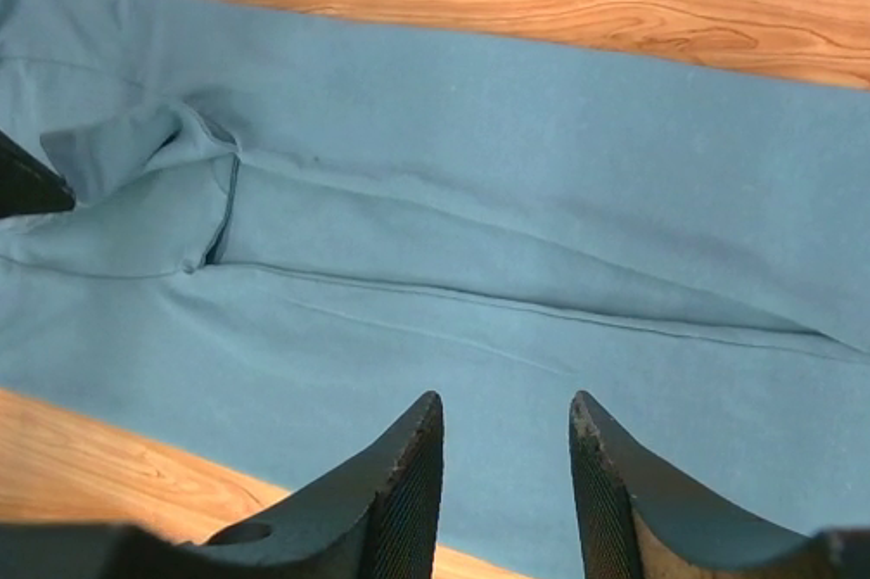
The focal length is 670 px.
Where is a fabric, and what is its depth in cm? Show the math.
Pixel: (336, 218)
Endpoints: (444, 542), (521, 41)
Size in the image = √((521 − 444)² + (542 − 41)²) = 507 px
Actual size ≈ 26.6 cm
Depth = focal length × actual size / size in the image = 670 × 26.6 / 507 = 35.2 cm
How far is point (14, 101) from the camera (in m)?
0.459
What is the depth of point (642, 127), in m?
0.318
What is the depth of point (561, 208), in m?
0.333
